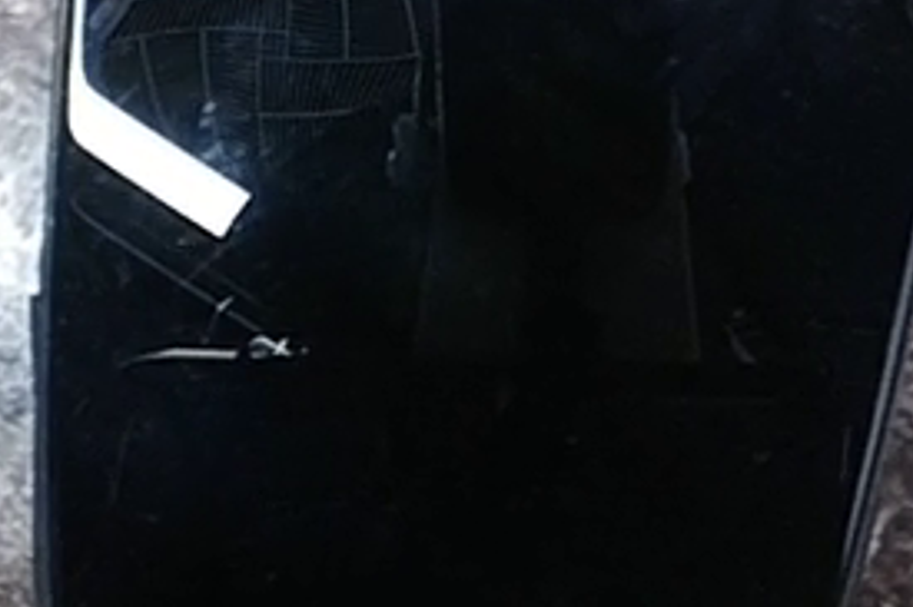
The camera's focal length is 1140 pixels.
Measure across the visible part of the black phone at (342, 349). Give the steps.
True size: about 8.1 cm
Edges: (36, 318), (885, 406)
Size in the image = sqrt((885 - 36)^2 + (406 - 318)^2) = 854 px
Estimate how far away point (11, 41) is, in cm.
10.4
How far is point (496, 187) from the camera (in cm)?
9.9
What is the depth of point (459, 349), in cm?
10.1
